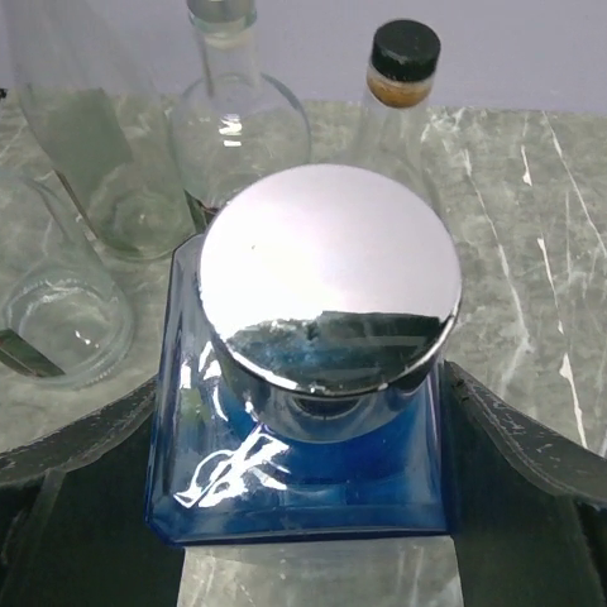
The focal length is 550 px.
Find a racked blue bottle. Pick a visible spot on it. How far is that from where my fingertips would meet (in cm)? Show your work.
Where the fingertips would meet: pixel (329, 371), depth ≈ 14.9 cm
Racked blue bottle: pixel (314, 302), depth ≈ 8.0 cm
Forward = object depth - fingertip depth = 8.0 - 14.9 = -6.9 cm
Right of the fingertips ≈ 0.1 cm
Down from the fingertips ≈ -1.8 cm
Distance = √(forward² + right² + down²) = √((-6.9)² + 0.1² + (-1.8)²) = 7.1 cm
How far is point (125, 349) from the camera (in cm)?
41.5
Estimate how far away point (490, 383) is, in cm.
43.3
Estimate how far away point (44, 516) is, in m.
0.065
